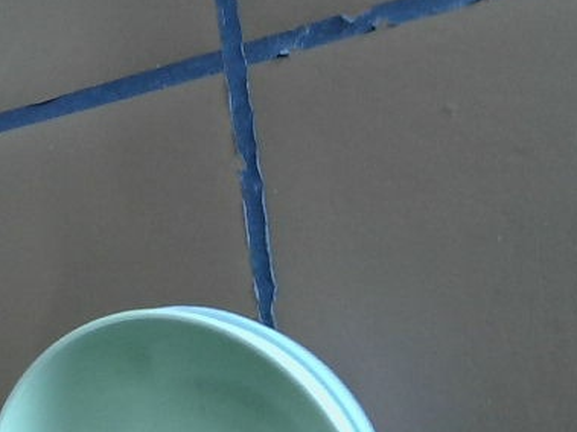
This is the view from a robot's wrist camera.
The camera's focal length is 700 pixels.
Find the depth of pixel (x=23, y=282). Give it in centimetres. 32.4cm
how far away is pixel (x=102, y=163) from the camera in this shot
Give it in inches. 12.5in
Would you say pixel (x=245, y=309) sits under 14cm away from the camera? no
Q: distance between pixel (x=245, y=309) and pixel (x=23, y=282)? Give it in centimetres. 11.3cm
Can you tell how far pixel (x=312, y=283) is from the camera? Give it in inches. 11.2in
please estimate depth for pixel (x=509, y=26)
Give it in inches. 10.6in
